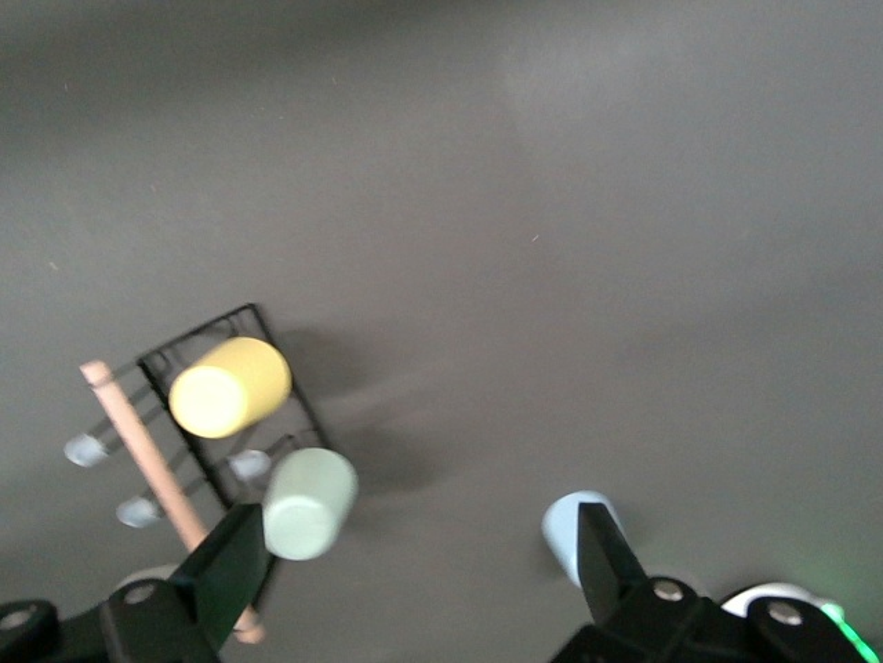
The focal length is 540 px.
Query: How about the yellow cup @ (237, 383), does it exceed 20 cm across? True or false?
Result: False
